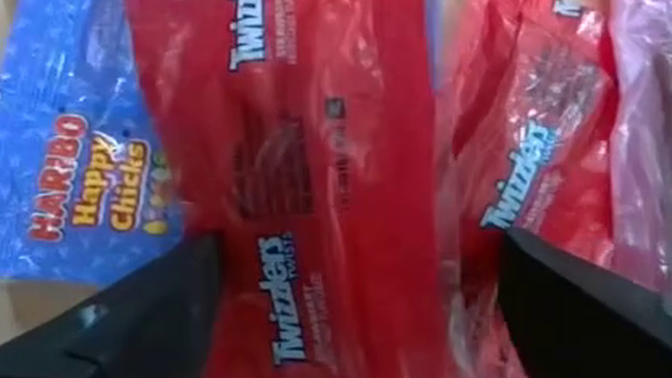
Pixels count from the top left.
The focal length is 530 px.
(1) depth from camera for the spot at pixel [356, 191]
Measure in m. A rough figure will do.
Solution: Somewhere near 0.09 m.
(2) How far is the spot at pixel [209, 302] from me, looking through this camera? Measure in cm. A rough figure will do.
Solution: I'd say 9 cm.
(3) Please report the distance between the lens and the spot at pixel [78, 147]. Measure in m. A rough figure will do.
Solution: 0.10 m.
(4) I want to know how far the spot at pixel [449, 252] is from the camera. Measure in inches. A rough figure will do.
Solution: It's 4 in away.
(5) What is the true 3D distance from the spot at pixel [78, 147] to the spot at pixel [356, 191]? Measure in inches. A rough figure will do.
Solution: I'd say 2 in.
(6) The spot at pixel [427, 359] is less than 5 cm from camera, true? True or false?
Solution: false
